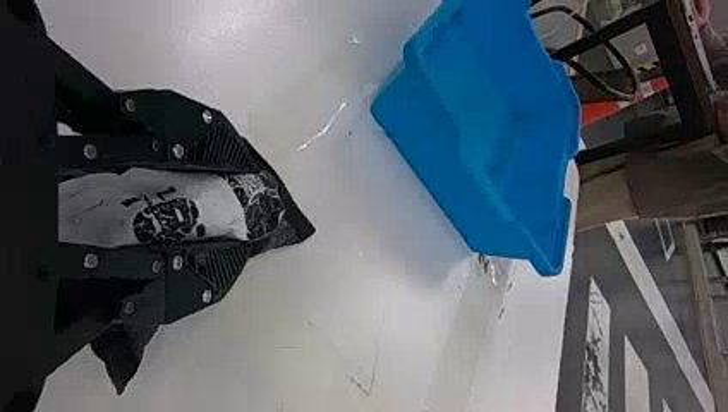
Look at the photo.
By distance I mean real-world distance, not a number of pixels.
The segment joining point (285, 143) and point (237, 52) has a length of 6.4 centimeters.
Checking point (287, 26) against point (660, 306), the farther from the camera turns out to be point (660, 306).
Seen from the camera, point (103, 368) lies at a depth of 15.8 centimeters.
